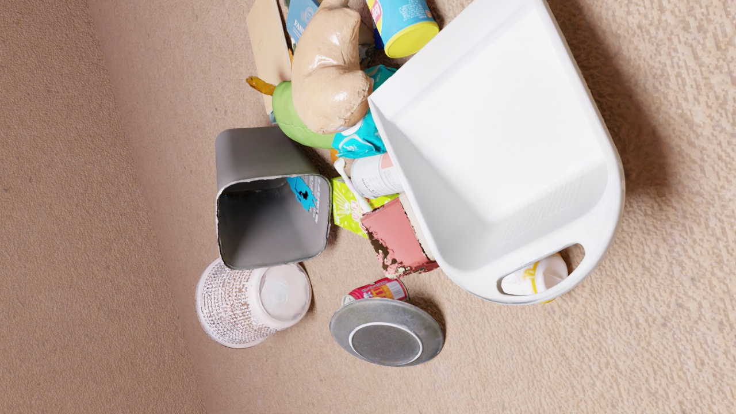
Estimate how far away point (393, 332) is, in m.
0.80
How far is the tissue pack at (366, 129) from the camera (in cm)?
73.9
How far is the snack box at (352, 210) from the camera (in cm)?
87.2
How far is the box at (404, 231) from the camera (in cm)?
65.6
